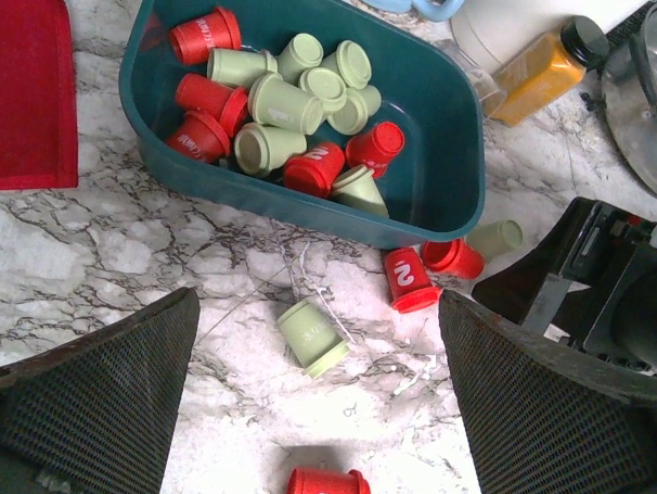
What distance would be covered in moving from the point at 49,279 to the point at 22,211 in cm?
4.3

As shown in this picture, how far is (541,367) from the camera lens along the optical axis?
0.083 m

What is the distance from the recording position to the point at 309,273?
0.986 feet

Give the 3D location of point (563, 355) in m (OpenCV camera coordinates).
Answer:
(0.050, 0.023, 0.090)

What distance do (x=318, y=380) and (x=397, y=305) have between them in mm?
76

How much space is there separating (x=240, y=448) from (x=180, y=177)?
16.1 cm

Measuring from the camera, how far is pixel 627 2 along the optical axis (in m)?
0.364

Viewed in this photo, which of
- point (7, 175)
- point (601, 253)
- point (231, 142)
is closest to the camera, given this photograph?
point (7, 175)

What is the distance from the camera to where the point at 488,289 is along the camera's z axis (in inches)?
12.87

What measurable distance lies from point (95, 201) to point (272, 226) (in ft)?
0.368

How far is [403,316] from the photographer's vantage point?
323mm

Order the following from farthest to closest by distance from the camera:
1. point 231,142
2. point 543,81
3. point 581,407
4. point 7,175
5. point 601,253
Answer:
point 543,81 > point 231,142 > point 601,253 > point 7,175 > point 581,407

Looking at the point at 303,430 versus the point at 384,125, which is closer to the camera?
the point at 303,430

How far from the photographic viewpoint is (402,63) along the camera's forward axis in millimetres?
340

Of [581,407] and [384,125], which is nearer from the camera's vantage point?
[581,407]

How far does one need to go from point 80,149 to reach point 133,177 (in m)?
0.035

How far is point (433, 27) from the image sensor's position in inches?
17.49

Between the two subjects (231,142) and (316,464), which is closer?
(316,464)

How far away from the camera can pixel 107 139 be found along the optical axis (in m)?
0.268

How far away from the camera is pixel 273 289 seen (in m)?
0.286

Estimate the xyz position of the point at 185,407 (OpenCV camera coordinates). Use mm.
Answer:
(-82, 92, 242)

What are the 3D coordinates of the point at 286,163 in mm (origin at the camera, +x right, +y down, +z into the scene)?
(-29, -57, 290)

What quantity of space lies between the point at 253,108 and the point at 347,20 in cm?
10.4
